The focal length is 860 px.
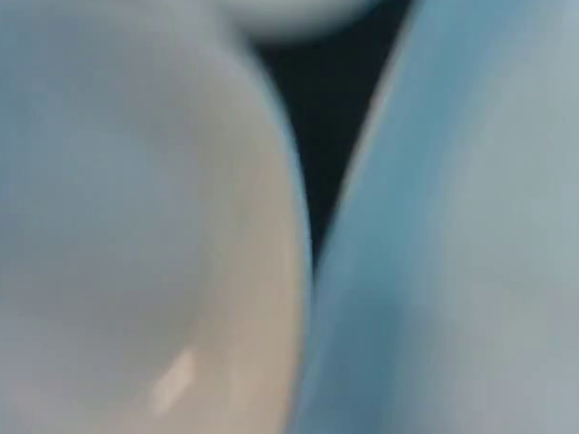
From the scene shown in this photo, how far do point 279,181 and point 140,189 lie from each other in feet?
0.120

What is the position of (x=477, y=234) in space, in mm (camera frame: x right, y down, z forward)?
(49, 5, 221)

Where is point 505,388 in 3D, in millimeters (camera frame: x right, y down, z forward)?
(58, 46, 226)

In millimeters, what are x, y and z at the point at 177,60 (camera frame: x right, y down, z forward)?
(-25, -36, 201)

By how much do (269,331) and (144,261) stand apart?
0.038 m

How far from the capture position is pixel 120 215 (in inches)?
9.12

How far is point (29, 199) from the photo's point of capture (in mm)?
234

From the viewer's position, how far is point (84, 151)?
0.753 feet

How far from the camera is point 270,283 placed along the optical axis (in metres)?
0.229

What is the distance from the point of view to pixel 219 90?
203 millimetres

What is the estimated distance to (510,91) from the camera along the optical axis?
21.2cm

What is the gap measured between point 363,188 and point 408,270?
26mm

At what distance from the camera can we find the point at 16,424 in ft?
0.778

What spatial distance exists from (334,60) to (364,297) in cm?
6.2

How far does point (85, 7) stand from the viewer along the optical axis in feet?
0.652

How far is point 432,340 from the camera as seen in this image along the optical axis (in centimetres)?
22.7

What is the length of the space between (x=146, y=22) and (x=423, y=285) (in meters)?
0.095
